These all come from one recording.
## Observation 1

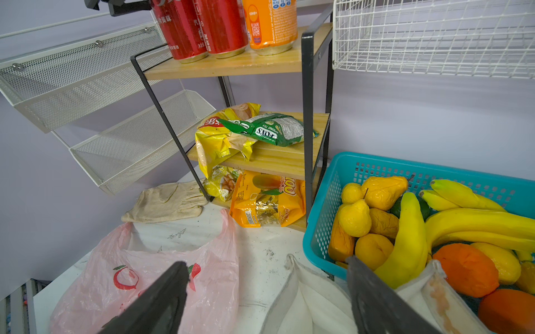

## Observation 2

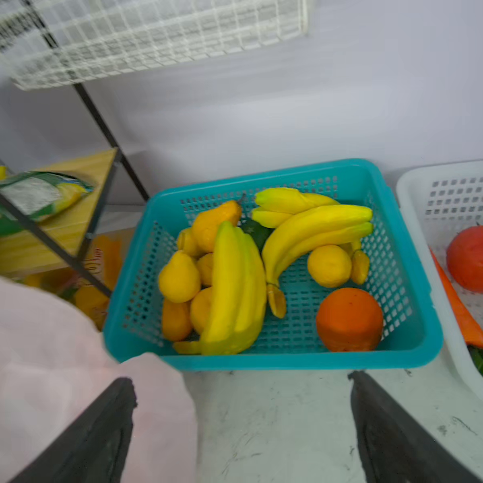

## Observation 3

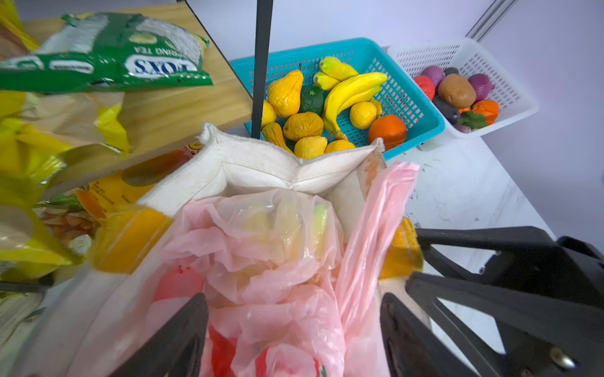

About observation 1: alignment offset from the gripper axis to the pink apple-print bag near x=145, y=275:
9.8 in left, 11.6 in down.
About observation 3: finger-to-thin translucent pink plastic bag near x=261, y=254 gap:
2.5 in.
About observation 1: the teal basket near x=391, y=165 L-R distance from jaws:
10.9 in right.
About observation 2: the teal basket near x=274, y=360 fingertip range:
7.0 in.
